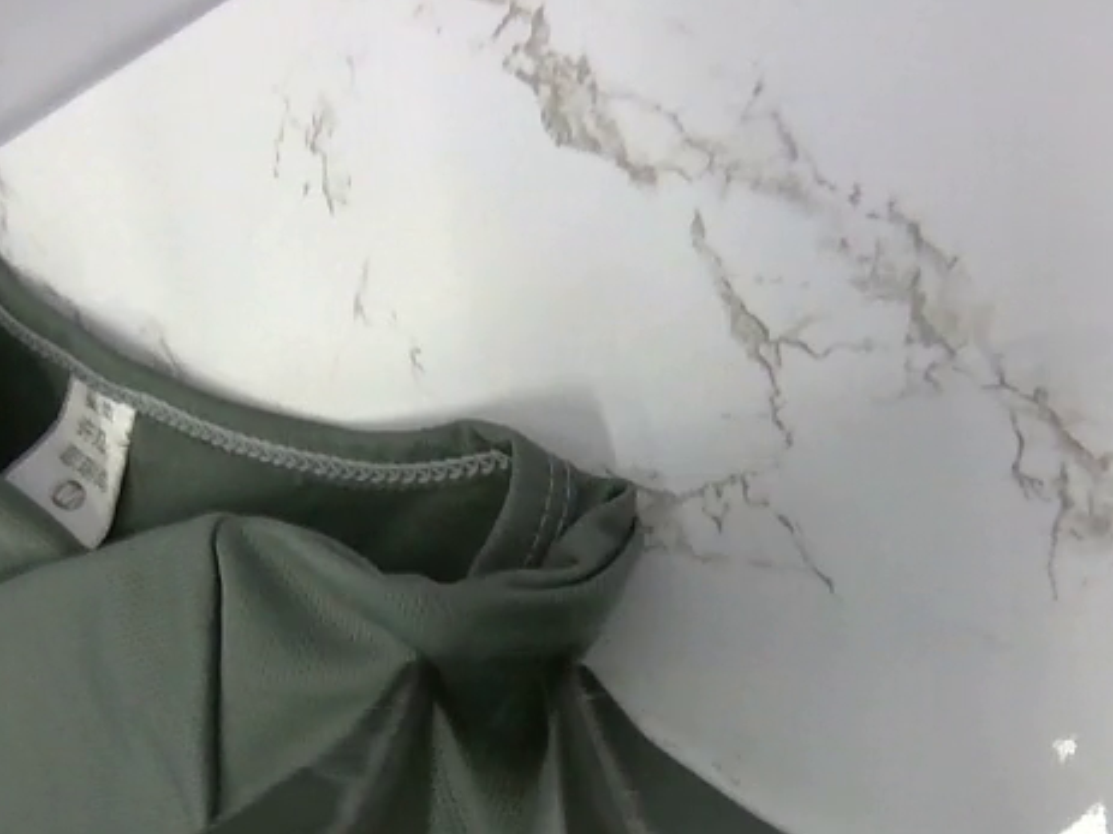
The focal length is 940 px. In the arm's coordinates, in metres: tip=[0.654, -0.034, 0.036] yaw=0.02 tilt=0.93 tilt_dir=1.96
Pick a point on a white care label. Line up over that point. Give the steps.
White care label: at (68, 472)
Spot straight below the gripper: (495, 687)
Gap right in the image: about -0.107 m
Gap up in the image: about 0.038 m
Image right, in the arm's axes = (cos(yaw), sin(yaw)) = (cos(0.02), sin(0.02)) = (1.000, 0.020)
Image up, in the arm's axes = (-sin(yaw), cos(yaw)) = (-0.020, 1.000)
Move = gap right * image right + gap up * image up = -0.107 * (1.000, 0.020) + 0.038 * (-0.020, 1.000) = (-0.108, 0.036) m
Target = tip + move = (0.654, -0.034) + (-0.108, 0.036) = (0.546, 0.002) m
Length of the move = sqrt((-0.108)^2 + 0.036^2) = 0.114 m
Already lined up (within 0.02 m)? 0.114 >= 0.02, so no
